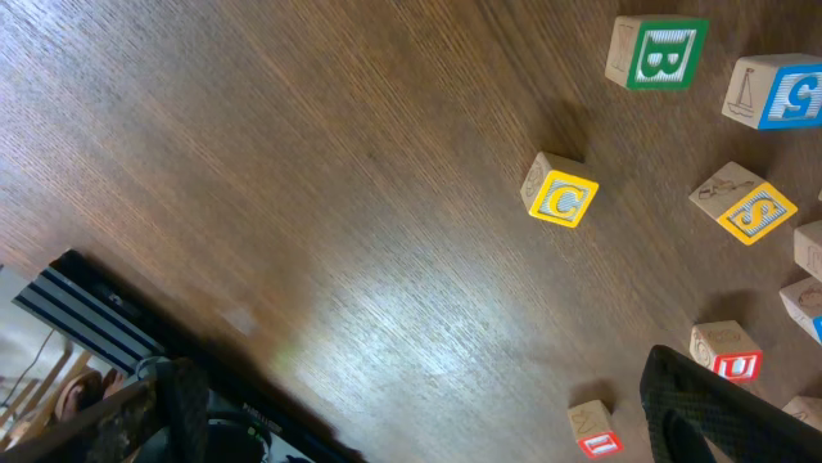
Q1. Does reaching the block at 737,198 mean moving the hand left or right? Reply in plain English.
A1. Right for the block at 737,198.

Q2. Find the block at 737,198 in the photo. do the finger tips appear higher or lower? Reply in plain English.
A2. The finger tips are lower in the photo.

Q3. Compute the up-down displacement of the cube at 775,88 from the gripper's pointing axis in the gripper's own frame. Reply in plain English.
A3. Shift 0.048 m up to line up.

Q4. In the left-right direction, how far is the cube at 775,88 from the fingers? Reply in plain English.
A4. It's 0.173 m to the right.

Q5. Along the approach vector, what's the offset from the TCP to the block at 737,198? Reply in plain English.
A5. 0.142 m in the pointing direction.

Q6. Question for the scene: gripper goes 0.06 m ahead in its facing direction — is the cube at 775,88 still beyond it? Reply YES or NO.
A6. YES.

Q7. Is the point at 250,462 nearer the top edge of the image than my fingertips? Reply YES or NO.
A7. NO.

